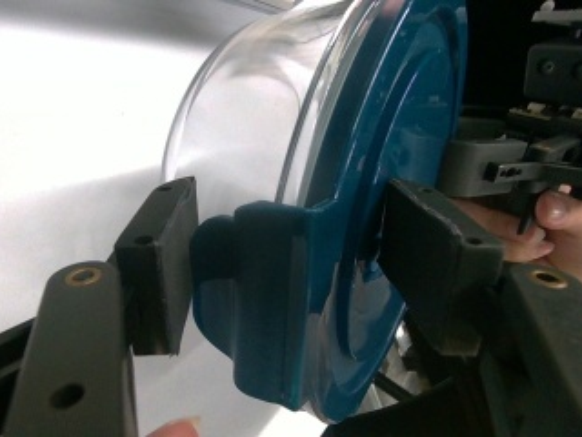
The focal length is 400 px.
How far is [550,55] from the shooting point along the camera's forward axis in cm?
22.8

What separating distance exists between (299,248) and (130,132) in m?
0.14

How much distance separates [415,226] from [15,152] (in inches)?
5.76

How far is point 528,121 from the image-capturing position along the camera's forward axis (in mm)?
234

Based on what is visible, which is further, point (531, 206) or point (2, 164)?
point (531, 206)

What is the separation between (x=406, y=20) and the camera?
0.313 feet

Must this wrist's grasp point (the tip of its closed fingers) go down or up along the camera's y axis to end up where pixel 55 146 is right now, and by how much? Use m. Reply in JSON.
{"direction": "up", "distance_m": 0.025}

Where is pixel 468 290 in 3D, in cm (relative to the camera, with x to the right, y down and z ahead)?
(3.6, 1.5, 8.2)

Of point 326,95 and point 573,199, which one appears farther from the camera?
point 573,199

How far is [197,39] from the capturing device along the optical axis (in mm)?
251

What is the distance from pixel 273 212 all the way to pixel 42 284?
0.11 m

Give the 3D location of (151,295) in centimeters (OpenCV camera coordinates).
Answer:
(-2.9, 1.6, 7.9)

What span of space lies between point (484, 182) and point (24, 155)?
0.19 metres

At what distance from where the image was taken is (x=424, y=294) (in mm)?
93

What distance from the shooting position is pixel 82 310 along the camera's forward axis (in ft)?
0.21

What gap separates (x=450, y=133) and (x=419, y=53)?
7.3 centimetres

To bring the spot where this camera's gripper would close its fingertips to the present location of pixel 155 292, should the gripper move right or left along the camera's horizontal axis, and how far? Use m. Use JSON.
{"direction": "left", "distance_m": 0.025}

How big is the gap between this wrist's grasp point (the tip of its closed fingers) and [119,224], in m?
0.10

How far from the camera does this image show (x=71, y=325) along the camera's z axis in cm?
6.1

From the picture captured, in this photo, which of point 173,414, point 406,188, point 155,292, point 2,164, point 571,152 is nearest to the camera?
point 155,292

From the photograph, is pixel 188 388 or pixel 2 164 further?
pixel 188 388

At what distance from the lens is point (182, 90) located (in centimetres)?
22.7

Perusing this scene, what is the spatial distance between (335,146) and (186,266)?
4.6 cm

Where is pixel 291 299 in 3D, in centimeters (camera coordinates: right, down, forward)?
(0.0, 1.8, 8.8)

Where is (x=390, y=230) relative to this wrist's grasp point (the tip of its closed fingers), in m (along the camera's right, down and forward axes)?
(0.030, 0.008, 0.005)

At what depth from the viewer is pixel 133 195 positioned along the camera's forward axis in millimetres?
181

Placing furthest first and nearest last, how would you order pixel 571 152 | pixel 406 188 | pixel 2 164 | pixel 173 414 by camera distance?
pixel 571 152 → pixel 173 414 → pixel 2 164 → pixel 406 188
